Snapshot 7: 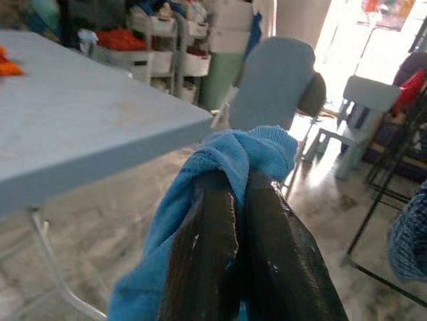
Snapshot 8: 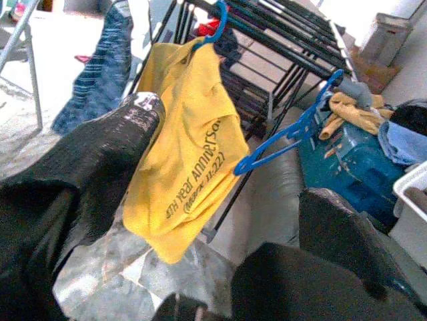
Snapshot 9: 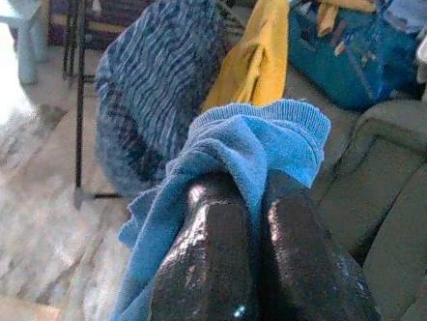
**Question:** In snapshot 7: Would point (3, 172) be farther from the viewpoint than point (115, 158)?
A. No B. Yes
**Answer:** A.

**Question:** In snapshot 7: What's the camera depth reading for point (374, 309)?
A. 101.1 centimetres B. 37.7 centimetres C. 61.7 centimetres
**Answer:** A.

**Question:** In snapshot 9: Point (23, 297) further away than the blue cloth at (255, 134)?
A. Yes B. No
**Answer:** A.

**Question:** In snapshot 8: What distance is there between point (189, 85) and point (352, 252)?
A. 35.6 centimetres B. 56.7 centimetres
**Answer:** A.

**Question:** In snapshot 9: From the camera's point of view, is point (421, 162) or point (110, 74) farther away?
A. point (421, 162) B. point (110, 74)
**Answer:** A.

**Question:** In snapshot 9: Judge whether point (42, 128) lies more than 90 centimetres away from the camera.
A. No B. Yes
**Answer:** B.

